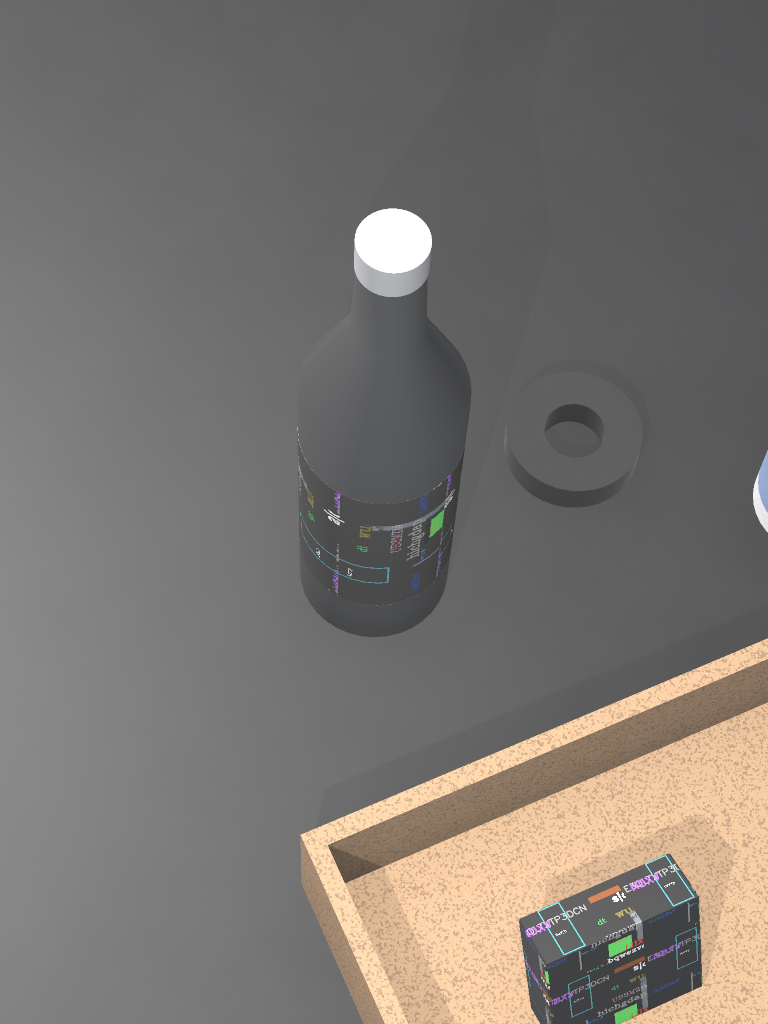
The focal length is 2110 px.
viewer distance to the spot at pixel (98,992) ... 0.98 m.
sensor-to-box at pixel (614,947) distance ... 0.93 m.
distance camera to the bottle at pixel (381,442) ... 0.89 m.
